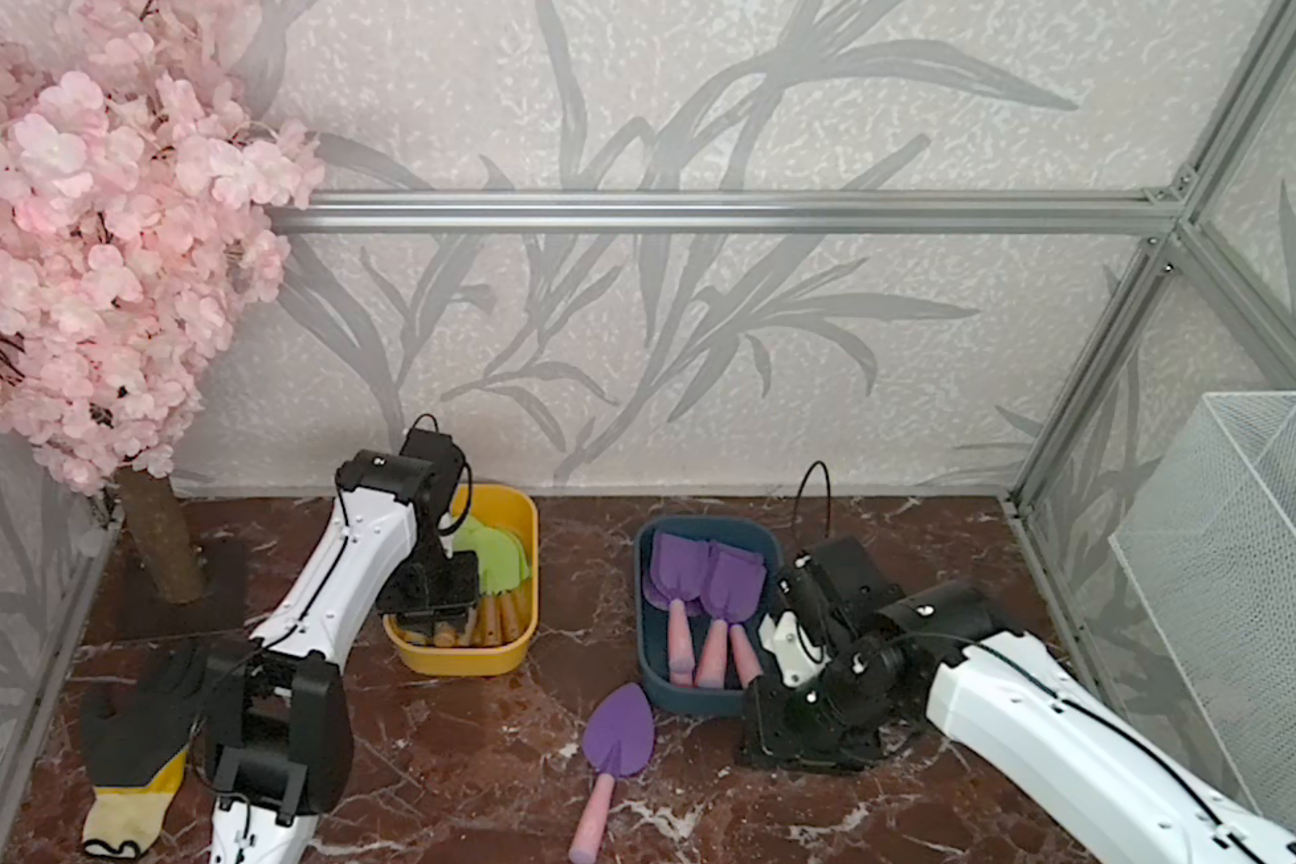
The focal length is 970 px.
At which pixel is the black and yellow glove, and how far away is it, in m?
(122, 683), 1.057 m
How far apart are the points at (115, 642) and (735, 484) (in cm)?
78.0
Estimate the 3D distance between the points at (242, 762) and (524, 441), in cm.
63.8
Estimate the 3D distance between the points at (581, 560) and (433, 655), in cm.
24.3
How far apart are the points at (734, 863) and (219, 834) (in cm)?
48.6
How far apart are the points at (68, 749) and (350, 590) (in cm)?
46.6
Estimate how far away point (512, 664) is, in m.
1.04
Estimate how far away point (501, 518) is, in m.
1.17
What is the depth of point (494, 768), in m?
0.99
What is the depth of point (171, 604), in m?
1.12
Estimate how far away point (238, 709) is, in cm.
68.1
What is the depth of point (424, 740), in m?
1.01
